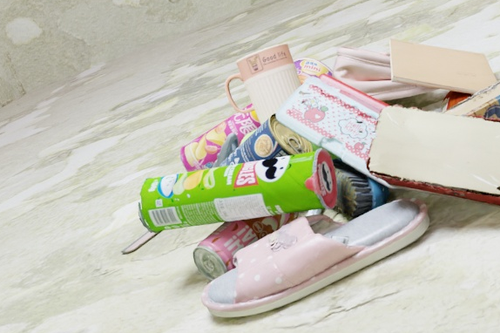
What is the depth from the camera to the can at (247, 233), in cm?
100.3
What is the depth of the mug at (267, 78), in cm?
122.4
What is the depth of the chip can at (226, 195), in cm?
96.0
